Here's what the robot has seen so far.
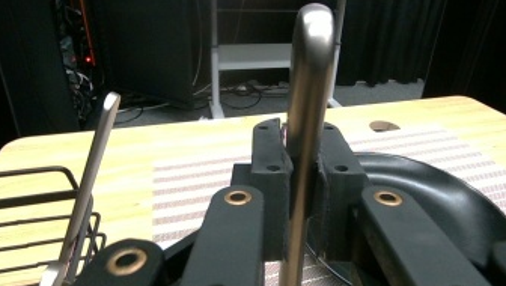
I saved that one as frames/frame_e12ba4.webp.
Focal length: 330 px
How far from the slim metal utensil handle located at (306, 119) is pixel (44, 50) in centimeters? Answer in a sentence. My estimate is 139.2 centimetres.
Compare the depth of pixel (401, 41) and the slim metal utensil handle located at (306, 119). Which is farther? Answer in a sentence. The farther one is pixel (401, 41).
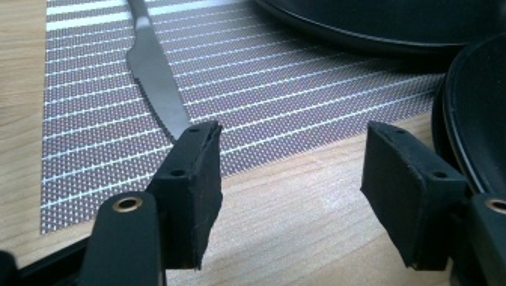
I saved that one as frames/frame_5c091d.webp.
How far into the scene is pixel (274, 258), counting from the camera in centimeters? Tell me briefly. 12.0 centimetres.
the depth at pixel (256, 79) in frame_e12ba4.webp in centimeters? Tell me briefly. About 218.7 centimetres.
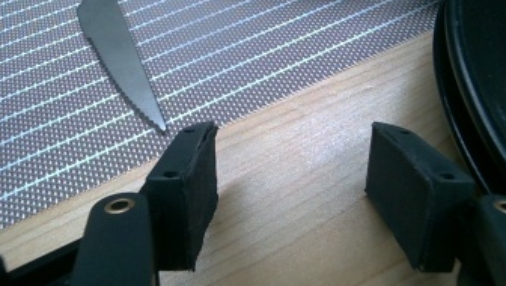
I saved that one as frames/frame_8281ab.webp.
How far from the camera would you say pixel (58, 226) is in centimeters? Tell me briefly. Looks like 11.3 centimetres.
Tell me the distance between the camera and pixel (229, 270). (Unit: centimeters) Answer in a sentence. I'd estimate 10.0 centimetres.
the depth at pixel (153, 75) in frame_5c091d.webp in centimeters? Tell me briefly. Roughly 18.3 centimetres.
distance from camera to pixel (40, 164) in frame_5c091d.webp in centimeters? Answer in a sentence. It's 14.3 centimetres away.
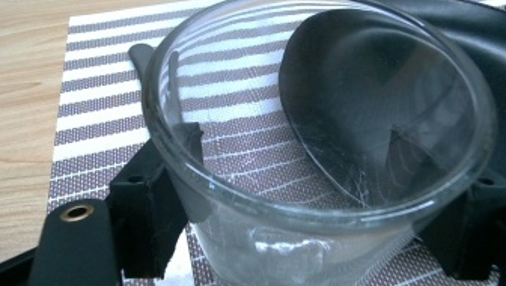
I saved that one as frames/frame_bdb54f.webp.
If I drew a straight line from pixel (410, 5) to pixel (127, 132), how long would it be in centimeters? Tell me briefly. Approximately 21.7 centimetres.
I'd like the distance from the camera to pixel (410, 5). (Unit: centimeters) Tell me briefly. Roughly 23.3 centimetres from the viewpoint.
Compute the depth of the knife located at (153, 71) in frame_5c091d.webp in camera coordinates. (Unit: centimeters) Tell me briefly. 18.6 centimetres, roughly.
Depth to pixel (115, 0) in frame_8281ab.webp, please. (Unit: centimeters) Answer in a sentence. Pixel (115, 0) in frame_8281ab.webp sits about 17.2 centimetres away.
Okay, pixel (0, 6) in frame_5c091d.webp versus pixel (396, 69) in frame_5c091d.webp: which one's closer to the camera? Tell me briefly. Pixel (396, 69) in frame_5c091d.webp.
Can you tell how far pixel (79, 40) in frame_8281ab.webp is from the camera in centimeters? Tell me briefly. 16.0 centimetres or so.
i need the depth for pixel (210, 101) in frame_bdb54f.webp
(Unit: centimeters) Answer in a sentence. It's 12.4 centimetres away.
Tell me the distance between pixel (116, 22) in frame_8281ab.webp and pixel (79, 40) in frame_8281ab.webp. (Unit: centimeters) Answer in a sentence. It comes to 2.0 centimetres.
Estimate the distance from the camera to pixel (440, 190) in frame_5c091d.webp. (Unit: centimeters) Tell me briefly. Estimated at 6.8 centimetres.
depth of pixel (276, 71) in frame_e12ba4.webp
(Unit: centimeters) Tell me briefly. 217.6 centimetres or so.
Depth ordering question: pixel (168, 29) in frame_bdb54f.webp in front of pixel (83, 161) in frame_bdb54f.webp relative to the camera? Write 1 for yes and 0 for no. 0
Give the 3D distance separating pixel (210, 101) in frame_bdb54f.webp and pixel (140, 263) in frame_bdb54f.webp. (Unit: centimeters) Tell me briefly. Close to 6.4 centimetres.
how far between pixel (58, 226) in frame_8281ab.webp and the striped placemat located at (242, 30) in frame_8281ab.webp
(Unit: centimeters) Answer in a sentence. My estimate is 10.9 centimetres.
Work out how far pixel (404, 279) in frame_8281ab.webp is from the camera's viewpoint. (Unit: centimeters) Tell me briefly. 9.3 centimetres.
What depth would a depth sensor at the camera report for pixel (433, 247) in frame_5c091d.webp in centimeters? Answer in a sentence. It's 7.1 centimetres away.
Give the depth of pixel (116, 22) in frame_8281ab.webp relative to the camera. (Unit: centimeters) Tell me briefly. Looks like 16.2 centimetres.
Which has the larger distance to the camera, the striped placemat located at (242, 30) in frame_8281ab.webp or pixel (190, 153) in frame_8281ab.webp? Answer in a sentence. The striped placemat located at (242, 30) in frame_8281ab.webp is the farther one.
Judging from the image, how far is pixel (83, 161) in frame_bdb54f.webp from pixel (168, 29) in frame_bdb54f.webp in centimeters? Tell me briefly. Roughly 12.8 centimetres in a straight line.
